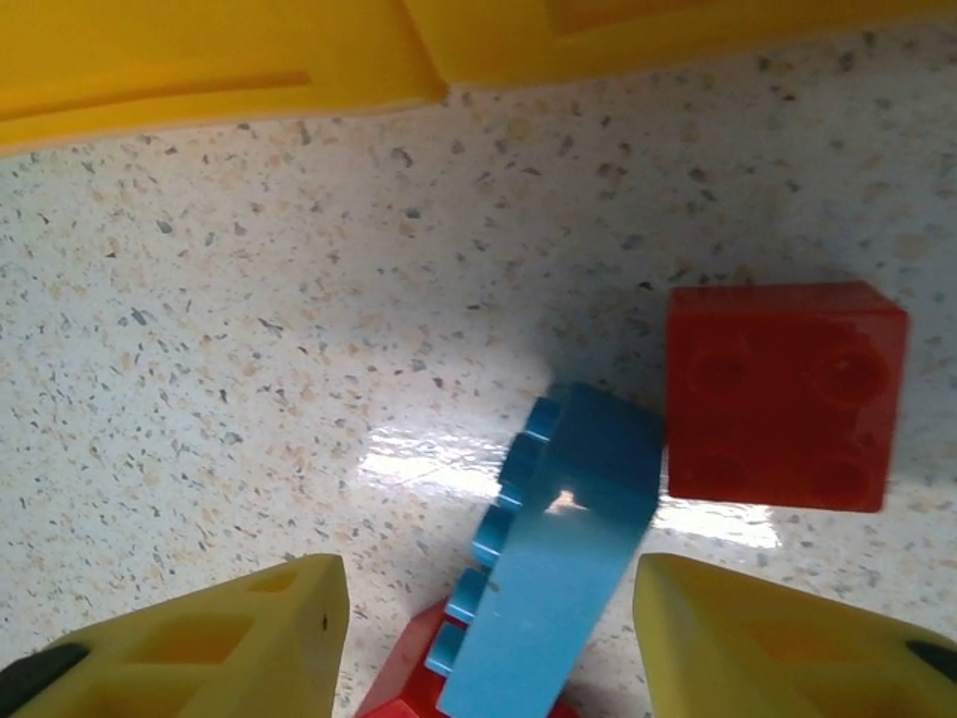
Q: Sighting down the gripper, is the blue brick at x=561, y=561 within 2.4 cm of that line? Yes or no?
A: yes
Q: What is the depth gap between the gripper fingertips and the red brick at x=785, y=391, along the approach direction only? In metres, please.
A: 0.006 m
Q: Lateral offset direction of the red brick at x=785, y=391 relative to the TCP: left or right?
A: right
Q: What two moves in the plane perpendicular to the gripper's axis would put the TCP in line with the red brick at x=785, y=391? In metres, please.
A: 0.043 m to the right; 0.031 m up
